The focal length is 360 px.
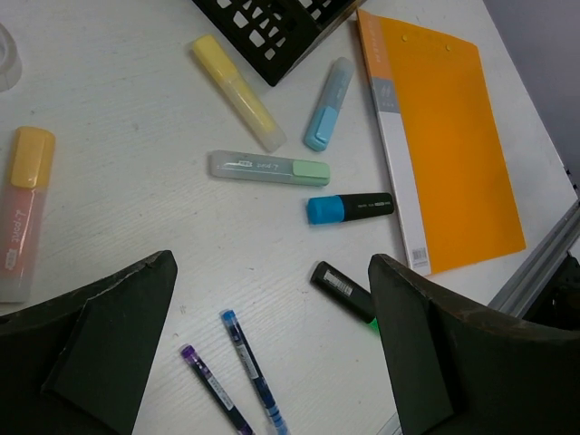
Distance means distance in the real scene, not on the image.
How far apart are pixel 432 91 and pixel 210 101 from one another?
0.994 ft

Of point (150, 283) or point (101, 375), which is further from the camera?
point (150, 283)

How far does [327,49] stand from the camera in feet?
1.305

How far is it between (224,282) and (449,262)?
27.8 cm

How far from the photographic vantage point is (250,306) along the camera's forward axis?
0.304m

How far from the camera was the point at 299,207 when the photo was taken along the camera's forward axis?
344 millimetres

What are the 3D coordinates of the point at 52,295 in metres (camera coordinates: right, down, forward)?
(-0.158, 0.051, 0.241)

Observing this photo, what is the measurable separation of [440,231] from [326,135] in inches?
7.41

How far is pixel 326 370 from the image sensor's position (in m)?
0.326

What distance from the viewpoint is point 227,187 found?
1.029ft

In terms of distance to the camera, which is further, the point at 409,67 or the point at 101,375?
the point at 409,67

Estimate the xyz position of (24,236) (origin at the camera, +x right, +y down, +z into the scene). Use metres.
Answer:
(-0.170, 0.011, 0.230)

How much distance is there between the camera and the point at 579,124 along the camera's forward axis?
615 mm

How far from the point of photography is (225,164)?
0.305 meters

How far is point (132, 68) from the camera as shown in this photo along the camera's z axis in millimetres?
293

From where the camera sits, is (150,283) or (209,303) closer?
(150,283)

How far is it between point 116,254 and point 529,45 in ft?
2.407

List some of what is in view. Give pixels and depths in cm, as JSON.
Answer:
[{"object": "orange highlighter", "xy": [23, 217], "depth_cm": 23.1}, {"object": "black-and-green highlighter", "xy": [342, 289], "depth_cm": 33.3}]
